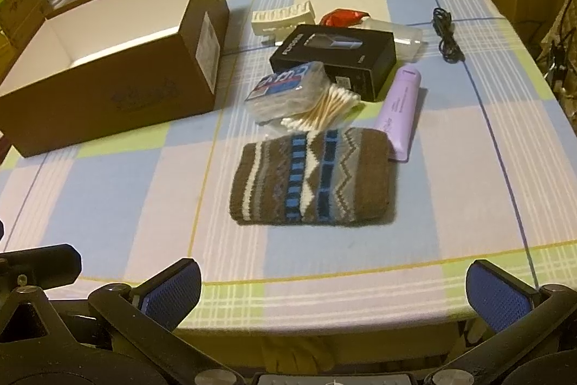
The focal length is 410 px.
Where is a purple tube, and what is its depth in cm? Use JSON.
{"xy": [399, 107], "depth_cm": 40.6}
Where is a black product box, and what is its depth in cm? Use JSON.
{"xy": [357, 58], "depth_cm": 43.2}
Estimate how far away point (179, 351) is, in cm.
6.3
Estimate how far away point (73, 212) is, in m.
0.42
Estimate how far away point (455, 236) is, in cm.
33.1
